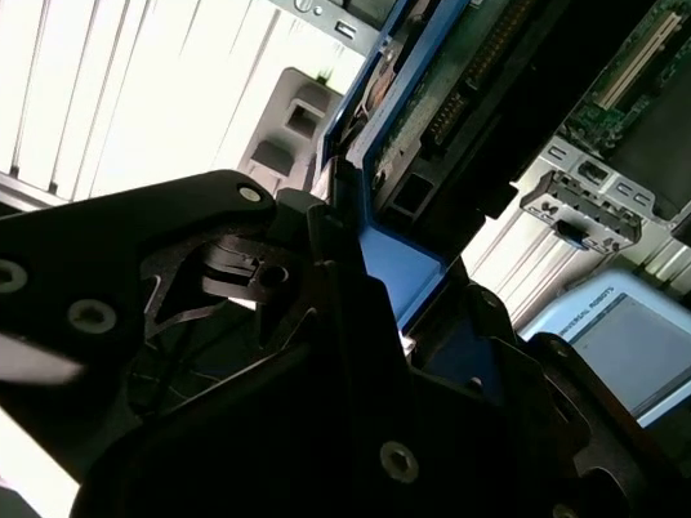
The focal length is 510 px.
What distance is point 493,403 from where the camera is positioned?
92mm

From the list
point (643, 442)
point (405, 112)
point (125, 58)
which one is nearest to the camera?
point (643, 442)

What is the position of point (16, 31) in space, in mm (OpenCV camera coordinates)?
(-294, -203, 450)

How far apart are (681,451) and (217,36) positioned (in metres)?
2.22

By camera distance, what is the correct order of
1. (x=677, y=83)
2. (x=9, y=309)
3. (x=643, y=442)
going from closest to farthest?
1. (x=9, y=309)
2. (x=643, y=442)
3. (x=677, y=83)

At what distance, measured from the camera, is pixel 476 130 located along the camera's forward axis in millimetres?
122

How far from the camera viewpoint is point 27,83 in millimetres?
474

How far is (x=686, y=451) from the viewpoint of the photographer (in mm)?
1907

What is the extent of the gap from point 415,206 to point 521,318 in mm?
509

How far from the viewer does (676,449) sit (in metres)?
1.91

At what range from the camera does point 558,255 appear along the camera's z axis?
1.803ft

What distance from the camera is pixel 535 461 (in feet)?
0.26

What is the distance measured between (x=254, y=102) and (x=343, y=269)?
412mm

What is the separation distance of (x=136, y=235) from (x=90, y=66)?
461mm

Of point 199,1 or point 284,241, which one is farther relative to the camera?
point 199,1

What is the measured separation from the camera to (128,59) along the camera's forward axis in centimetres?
45.8

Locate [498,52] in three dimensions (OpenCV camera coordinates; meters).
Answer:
(0.035, -0.047, 0.115)

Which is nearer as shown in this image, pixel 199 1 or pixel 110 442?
pixel 110 442

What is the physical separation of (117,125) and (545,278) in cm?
47.4

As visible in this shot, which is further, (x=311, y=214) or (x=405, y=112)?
(x=405, y=112)

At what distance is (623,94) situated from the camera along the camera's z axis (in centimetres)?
43.5

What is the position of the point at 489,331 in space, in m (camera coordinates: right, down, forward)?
(0.032, 0.016, 0.115)

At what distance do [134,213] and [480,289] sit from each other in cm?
8.5
